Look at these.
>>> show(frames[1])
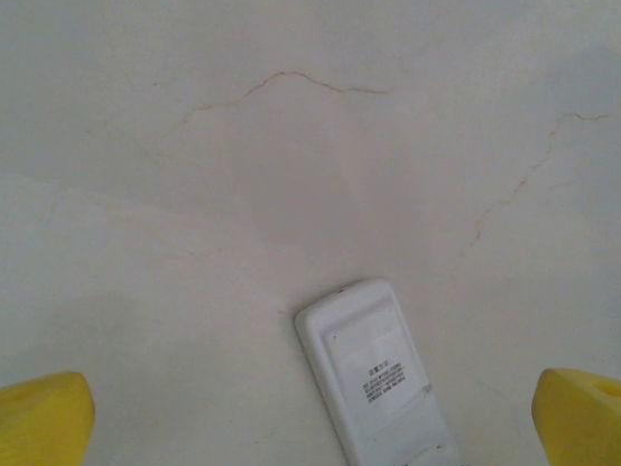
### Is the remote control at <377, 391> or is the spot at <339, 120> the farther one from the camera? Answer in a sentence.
From the camera's viewpoint, the farther of the remote control at <377, 391> and the spot at <339, 120> is the spot at <339, 120>.

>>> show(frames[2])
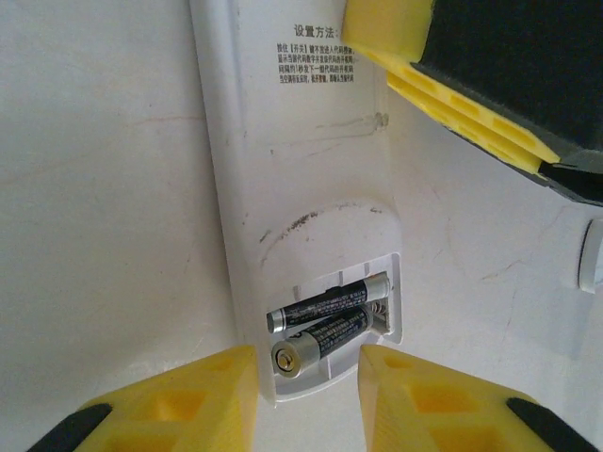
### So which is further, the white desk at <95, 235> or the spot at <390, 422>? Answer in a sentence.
Of the two, the white desk at <95, 235> and the spot at <390, 422>, the farther is the white desk at <95, 235>.

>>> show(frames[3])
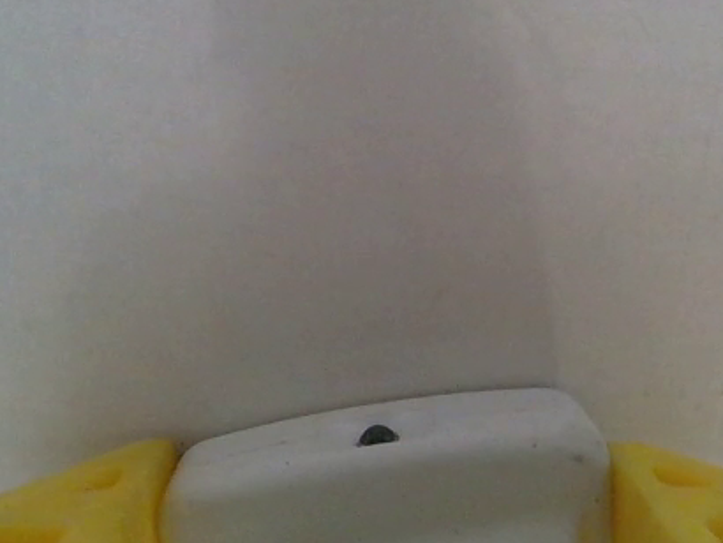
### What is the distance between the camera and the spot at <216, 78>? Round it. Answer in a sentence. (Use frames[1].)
The estimated depth of the spot at <216, 78> from the camera is 22 cm.

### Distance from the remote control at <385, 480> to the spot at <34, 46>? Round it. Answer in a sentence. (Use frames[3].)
The real-world distance between the spot at <34, 46> and the remote control at <385, 480> is approximately 6 cm.

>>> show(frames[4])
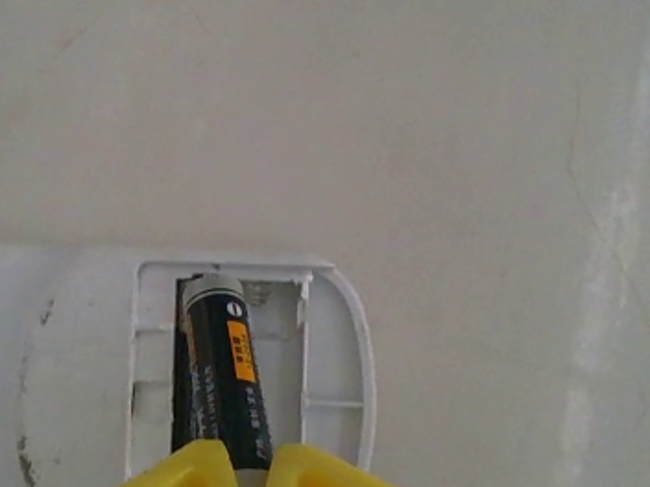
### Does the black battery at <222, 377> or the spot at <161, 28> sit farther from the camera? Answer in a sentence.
Comparing how far the black battery at <222, 377> and the spot at <161, 28> are from the camera, the farther is the spot at <161, 28>.

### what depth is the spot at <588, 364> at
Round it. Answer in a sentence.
The distance between the camera and the spot at <588, 364> comes out to 15 cm.

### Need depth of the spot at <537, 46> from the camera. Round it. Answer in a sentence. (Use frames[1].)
The depth at the spot at <537, 46> is 34 cm.

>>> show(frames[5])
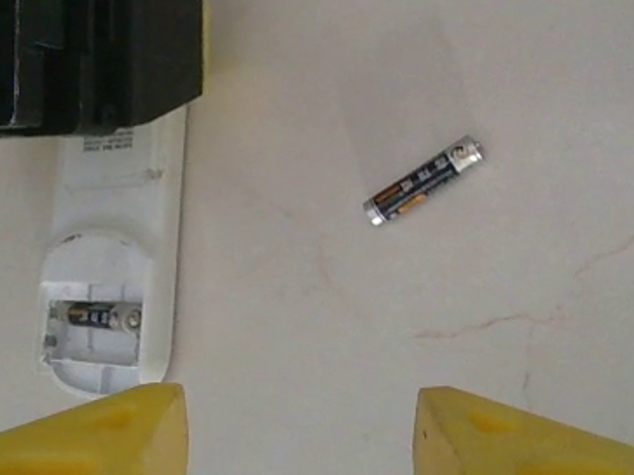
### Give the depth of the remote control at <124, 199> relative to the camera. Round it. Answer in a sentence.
Relative to the camera, the remote control at <124, 199> sits at a depth of 26 cm.

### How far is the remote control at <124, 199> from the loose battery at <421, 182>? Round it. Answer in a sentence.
The distance separating the remote control at <124, 199> and the loose battery at <421, 182> is roughly 11 cm.

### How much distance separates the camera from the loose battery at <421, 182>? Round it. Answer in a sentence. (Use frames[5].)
The camera sees the loose battery at <421, 182> at a depth of 23 cm.

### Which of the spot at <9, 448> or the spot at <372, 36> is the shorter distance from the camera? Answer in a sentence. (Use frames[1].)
From the camera's viewpoint, the closer of the spot at <9, 448> and the spot at <372, 36> is the spot at <9, 448>.

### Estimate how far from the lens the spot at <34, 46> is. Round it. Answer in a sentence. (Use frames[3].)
The camera sees the spot at <34, 46> at a depth of 8 cm.

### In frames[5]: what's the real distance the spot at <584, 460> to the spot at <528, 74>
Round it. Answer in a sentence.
The real-world distance between the spot at <584, 460> and the spot at <528, 74> is approximately 17 cm.

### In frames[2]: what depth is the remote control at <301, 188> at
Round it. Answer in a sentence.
The remote control at <301, 188> lies at roughly 10 cm from the camera.

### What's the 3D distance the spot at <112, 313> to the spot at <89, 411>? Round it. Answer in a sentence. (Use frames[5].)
The distance separating the spot at <112, 313> and the spot at <89, 411> is roughly 18 cm.

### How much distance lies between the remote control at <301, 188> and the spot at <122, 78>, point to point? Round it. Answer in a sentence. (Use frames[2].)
Measured in 3D, the distance from the remote control at <301, 188> to the spot at <122, 78> is 5 cm.

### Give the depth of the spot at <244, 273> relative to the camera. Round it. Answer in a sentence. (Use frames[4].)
The image puts the spot at <244, 273> at a depth of 13 cm.

